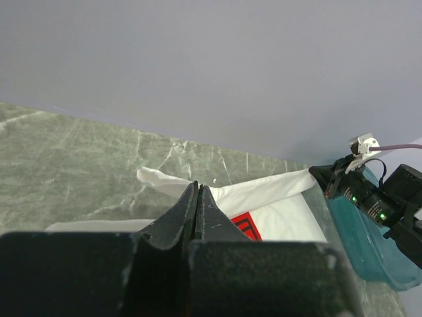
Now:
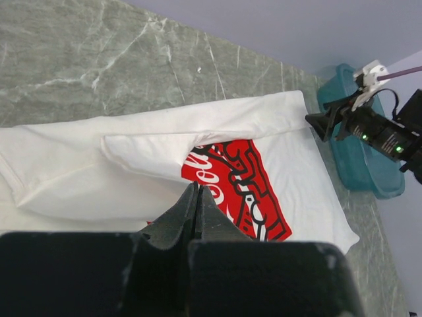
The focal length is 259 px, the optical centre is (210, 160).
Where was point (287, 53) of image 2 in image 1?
[290, 153]
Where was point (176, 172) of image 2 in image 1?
hidden
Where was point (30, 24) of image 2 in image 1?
[86, 165]
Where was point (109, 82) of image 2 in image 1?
[142, 203]
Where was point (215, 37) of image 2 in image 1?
[227, 149]
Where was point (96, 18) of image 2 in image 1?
[133, 151]
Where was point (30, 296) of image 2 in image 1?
on the gripper
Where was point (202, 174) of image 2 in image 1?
hidden
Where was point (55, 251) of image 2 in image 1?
on the gripper
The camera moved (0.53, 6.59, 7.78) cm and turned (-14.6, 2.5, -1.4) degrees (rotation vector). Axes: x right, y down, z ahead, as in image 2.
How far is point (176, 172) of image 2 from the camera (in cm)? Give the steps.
Match in image 1: hidden, so can't triangulate
Depth by eye: about 36.9 cm
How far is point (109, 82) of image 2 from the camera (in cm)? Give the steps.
Match in image 1: (142, 203)
Lens distortion: small
Without the rotation = (142, 203) rotated by (14.6, -2.5, 1.4) degrees = (130, 135)
Shift in y = 135 - 82 = 53 px
Pixels from centre = 135 - 160 = -25 px
Depth = (focal length * move down - pixels from centre * move ahead) / shift = (259 * 6.59 - (-25) * 7.78) / 53 = (1706.81 - (-194.5)) / 53 = 1901.31 / 53 = 35.9 cm
